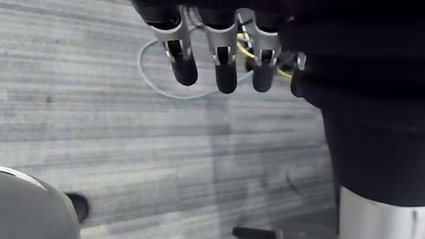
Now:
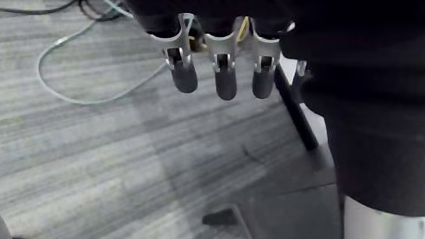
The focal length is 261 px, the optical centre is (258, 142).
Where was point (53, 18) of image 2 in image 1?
hidden
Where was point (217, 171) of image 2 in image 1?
[258, 188]
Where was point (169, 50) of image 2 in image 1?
on the gripper
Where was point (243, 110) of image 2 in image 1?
[296, 138]
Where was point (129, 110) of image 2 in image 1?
[200, 112]
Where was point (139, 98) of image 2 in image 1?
[211, 103]
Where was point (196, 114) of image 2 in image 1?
[255, 130]
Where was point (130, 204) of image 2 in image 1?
[177, 195]
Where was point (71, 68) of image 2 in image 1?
[165, 62]
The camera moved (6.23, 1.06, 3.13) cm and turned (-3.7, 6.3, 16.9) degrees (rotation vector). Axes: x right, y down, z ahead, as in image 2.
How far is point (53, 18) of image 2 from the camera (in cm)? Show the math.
Match in image 1: hidden, so can't triangulate
Depth ≈ 60.4 cm
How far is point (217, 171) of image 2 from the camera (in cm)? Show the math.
Match in image 1: (258, 188)
Lens distortion: small
Without the rotation = (258, 188) rotated by (3.7, -6.3, -16.9) degrees = (241, 173)
Disparity in x = 241 - 217 = 24 px
Pixels from centre = 241 - 258 = -17 px
Depth = (focal length × move right - pixels from centre × move ahead) / disparity = (261 × 6.23 - (-17) × 3.13) / 24 = (1626.03 - (-53.21)) / 24 = 1679.24 / 24 = 70.0 cm
